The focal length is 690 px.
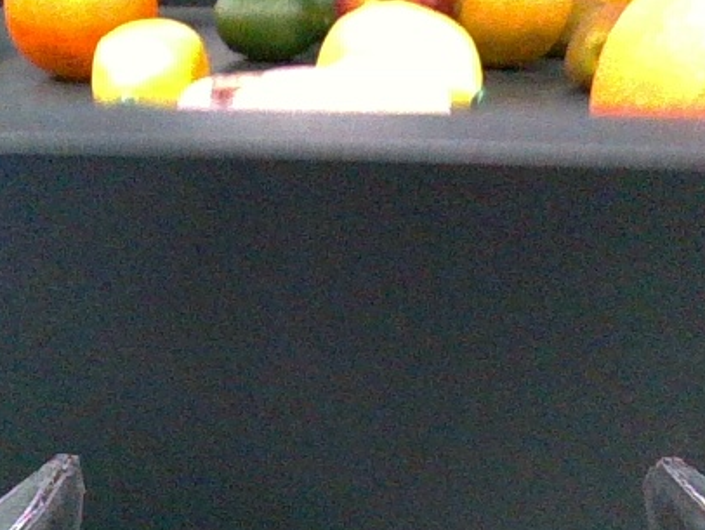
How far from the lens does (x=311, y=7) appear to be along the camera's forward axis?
1.605 feet

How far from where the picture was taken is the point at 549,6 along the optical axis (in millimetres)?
471

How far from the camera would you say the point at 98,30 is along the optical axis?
17.85 inches

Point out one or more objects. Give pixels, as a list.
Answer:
- lemon [150,59]

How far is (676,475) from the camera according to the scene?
3.74 inches
